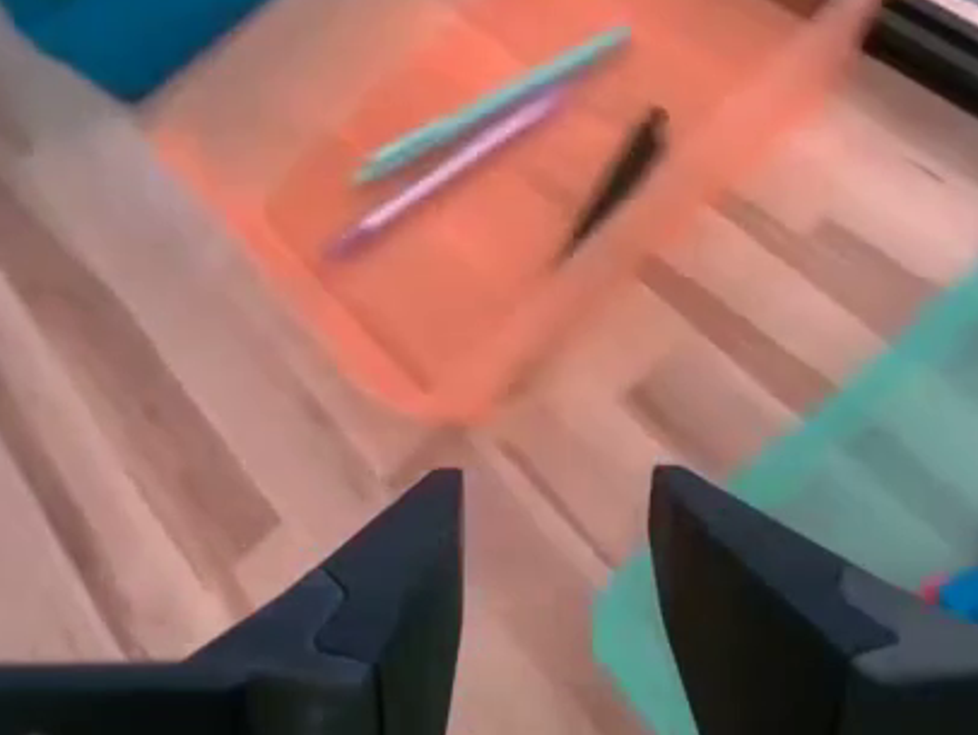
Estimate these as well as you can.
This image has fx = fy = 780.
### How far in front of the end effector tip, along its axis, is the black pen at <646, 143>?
about 0.261 metres

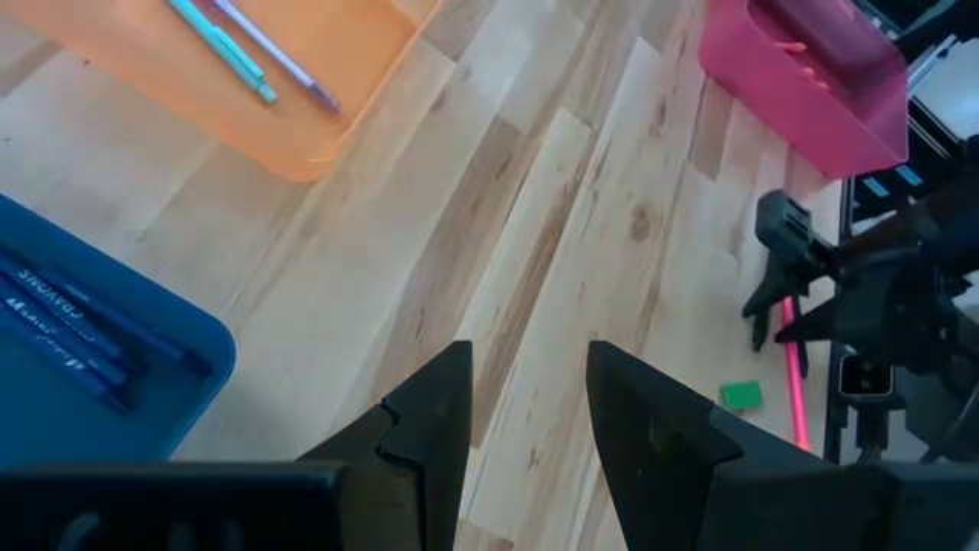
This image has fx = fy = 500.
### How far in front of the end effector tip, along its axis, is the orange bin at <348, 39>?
about 0.284 metres

